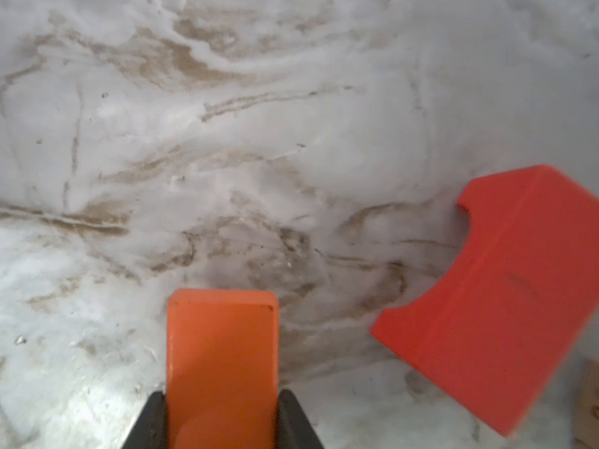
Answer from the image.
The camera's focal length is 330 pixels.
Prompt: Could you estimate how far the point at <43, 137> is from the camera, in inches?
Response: 4.1

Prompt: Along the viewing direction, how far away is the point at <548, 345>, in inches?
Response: 4.0

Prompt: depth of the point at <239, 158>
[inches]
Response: 4.6

